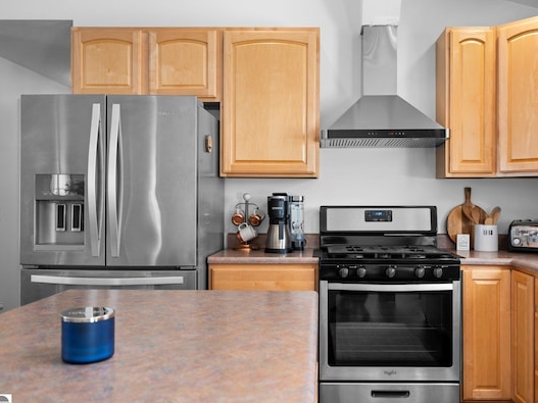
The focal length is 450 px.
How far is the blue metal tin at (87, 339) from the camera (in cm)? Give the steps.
Edge pixels: (86, 306), (86, 364)
True span ≈ 10.5 cm
Apparent span = 364 - 306 = 58 px
Distance from the camera = focal length * true span / apparent span = 450 * 10.5 / 58 = 81.5 cm
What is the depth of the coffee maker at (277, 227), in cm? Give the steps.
Edge pixels: (278, 193), (278, 253)
True span ≈ 37.5 cm
Apparent span = 253 - 193 = 60 px
Distance from the camera = focal length * true span / apparent span = 450 * 37.5 / 60 = 281.2 cm
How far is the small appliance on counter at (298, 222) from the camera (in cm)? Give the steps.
Edge pixels: (295, 195), (297, 250)
True span ≈ 36.3 cm
Apparent span = sqrt((297 - 295)^2 + (250 - 195)^2) = 55 px
Distance from the camera = focal length * true span / apparent span = 450 * 36.3 / 55 = 297.0 cm
